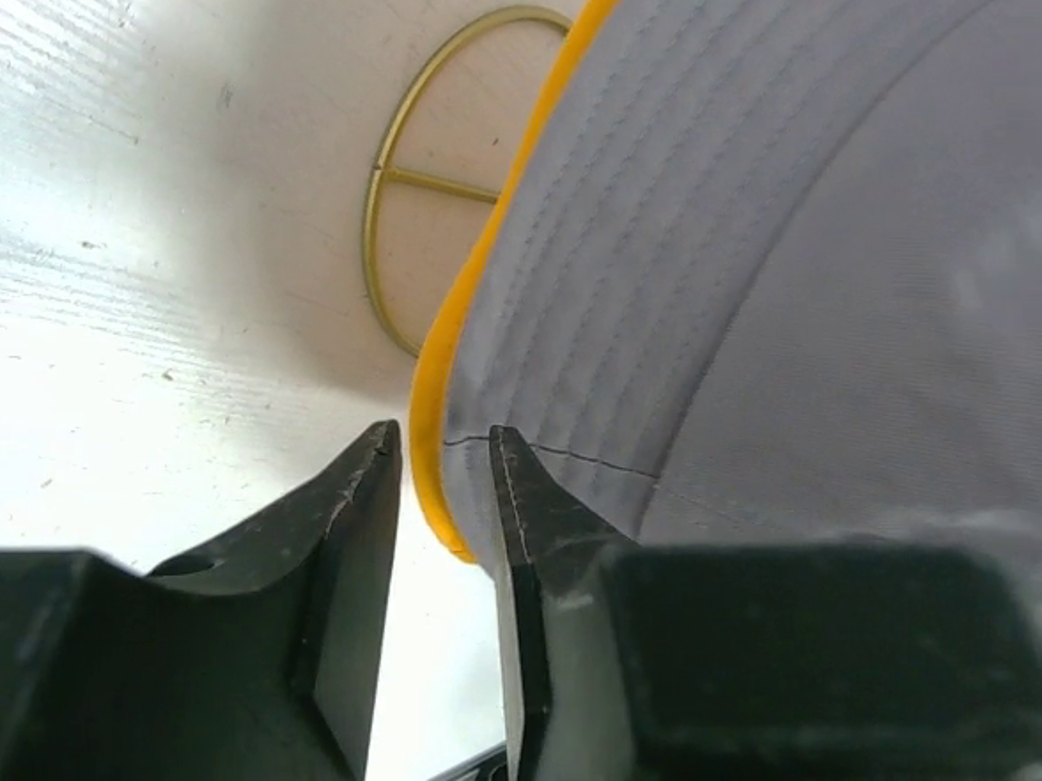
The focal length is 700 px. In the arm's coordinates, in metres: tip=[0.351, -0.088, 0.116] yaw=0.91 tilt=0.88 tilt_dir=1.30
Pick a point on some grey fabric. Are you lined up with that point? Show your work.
Grey fabric: pixel (732, 339)
Spot straight below the gripper: (203, 296)
Gap right in the picture: about 0.036 m
Gap up in the picture: about 0.027 m, after correcting for the viewing angle (in raw pixels, the point is below the landing spot)
Picture right, in the arm's axes = (cos(yaw), sin(yaw)) = (cos(0.91), sin(0.91)) = (0.614, 0.790)
Picture up, in the arm's axes = (-sin(yaw), cos(yaw)) = (-0.790, 0.614)
Move = gap right * picture right + gap up * picture up = 0.036 * (0.614, 0.790) + 0.027 * (-0.790, 0.614) = (0.001, 0.045) m
New position = tip + move = (0.351, -0.088) + (0.001, 0.045) = (0.352, -0.043) m
Distance to move = sqrt(0.001^2 + 0.045^2) = 0.045 m
Lined up (within 0.02 m)? 0.045 >= 0.02, so no
